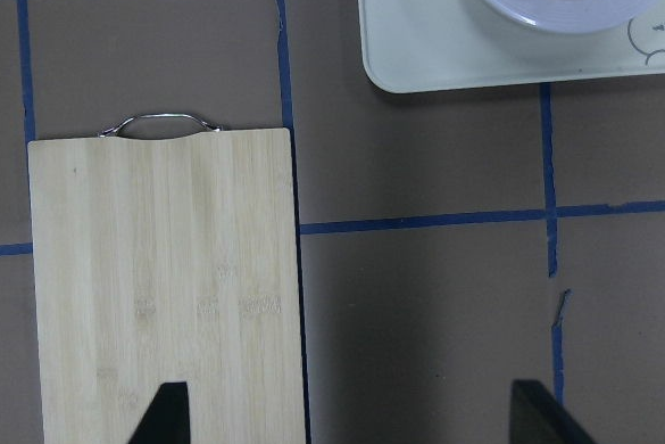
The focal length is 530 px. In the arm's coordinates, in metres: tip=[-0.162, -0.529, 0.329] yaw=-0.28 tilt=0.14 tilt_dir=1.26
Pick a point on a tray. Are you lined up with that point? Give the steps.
Tray: at (431, 33)
Going straight down, the gripper lands at: (319, 275)
Offset right in the picture ≈ 0.109 m
Offset up in the picture ≈ 0.222 m
Picture right, in the arm's axes = (cos(yaw), sin(yaw)) = (cos(-0.28), sin(-0.28)) = (0.961, -0.276)
Picture up, in the arm's axes = (-sin(yaw), cos(yaw)) = (0.276, 0.961)
Move = offset right * picture right + offset up * picture up = 0.109 * (0.961, -0.276) + 0.222 * (0.276, 0.961) = (0.166, 0.183) m
Target = tip + move = (-0.162, -0.529) + (0.166, 0.183) = (0.004, -0.346) m
Length of the move = sqrt(0.166^2 + 0.183^2) = 0.247 m
Lined up (within 0.02 m)? 0.247 >= 0.02, so no
